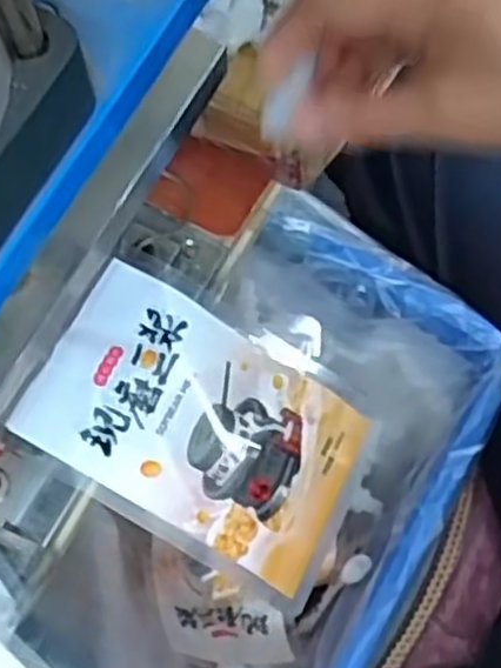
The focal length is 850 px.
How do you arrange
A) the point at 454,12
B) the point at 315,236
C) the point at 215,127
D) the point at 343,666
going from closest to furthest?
the point at 454,12, the point at 215,127, the point at 343,666, the point at 315,236

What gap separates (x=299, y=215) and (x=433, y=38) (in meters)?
0.32

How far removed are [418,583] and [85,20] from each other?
1.445ft

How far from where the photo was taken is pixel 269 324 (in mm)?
636

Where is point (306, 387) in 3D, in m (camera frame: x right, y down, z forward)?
(0.026, 0.026, 0.409)

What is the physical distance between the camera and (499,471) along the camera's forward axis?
63.5 cm

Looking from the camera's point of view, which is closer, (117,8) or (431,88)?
(117,8)

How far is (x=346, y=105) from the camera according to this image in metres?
0.32

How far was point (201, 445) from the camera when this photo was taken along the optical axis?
38.0 centimetres

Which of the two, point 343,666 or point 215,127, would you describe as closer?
point 215,127

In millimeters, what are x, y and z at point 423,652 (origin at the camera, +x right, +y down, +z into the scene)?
(124, 228, 615)

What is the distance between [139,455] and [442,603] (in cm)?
33.9

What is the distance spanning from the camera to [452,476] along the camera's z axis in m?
0.57

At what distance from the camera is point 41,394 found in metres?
0.38

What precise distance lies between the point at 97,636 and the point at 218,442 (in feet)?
0.76

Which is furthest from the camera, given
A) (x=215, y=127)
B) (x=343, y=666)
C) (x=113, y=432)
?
(x=343, y=666)

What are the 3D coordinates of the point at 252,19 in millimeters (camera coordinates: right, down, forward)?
(1, -169, 461)

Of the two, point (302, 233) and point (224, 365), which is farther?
point (302, 233)

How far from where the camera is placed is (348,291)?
0.63 metres

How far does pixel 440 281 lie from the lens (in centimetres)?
60.9

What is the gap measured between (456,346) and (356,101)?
31.6 centimetres

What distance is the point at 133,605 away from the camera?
57.2cm

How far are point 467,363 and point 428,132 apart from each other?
12.30 inches
